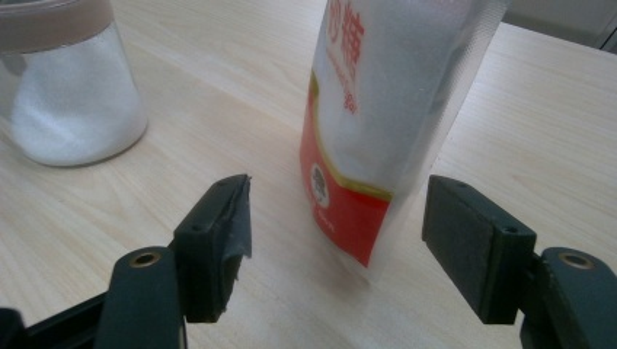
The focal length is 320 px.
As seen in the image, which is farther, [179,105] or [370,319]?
[179,105]

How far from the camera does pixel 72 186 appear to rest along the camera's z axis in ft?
0.625

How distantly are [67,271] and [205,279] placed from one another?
0.432 feet

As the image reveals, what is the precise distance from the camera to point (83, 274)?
0.154 m

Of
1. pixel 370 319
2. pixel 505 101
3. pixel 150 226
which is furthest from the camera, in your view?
pixel 505 101

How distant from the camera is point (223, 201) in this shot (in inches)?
3.16

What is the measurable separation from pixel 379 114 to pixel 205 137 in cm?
16.2

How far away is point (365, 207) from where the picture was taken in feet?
0.409

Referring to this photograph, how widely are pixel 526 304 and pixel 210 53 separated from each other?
325 millimetres

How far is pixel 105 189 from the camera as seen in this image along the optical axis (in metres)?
0.190

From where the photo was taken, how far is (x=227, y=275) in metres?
0.076

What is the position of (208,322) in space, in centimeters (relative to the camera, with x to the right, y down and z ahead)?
(-2.2, 3.3, 7.1)

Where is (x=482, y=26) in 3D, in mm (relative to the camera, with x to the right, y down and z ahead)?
(38, -32, 69)

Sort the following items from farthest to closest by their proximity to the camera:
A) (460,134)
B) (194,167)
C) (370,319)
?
(460,134) → (194,167) → (370,319)

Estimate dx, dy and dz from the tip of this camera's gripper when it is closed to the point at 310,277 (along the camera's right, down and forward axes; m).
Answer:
(-0.007, 0.045, 0.047)

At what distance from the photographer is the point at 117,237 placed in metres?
0.169

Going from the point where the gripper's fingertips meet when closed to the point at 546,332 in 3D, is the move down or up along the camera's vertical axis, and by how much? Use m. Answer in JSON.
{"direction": "down", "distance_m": 0.024}

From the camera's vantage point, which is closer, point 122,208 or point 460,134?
point 122,208

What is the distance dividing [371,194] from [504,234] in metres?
0.055

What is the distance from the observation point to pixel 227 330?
0.457 ft

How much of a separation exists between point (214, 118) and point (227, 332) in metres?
0.158

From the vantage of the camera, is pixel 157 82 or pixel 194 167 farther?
pixel 157 82

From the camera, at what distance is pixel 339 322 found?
0.476ft

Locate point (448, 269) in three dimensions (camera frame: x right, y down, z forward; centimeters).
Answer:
(3.9, 2.6, 8.7)

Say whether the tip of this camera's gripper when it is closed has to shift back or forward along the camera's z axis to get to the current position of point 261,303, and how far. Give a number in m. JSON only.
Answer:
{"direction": "forward", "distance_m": 0.037}

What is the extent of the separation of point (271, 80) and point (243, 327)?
0.211 meters

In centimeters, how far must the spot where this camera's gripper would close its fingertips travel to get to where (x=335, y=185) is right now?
2.0
